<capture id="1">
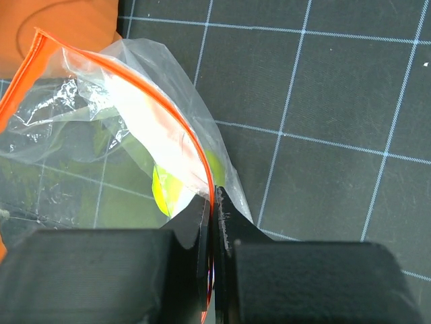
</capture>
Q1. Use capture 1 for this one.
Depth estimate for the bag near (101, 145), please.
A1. roughly 343 mm

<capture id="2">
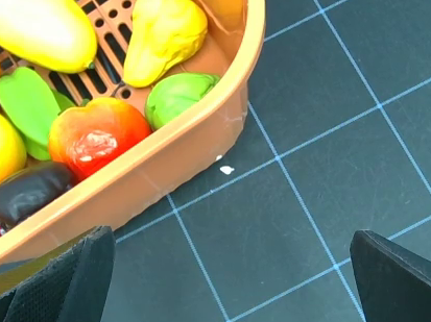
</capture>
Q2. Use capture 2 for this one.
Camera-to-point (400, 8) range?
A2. roughly 384 mm

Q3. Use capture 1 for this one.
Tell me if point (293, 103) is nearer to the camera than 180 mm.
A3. no

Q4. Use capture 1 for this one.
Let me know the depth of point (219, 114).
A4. roughly 303 mm

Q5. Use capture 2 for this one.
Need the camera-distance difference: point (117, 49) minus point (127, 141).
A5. roughly 103 mm

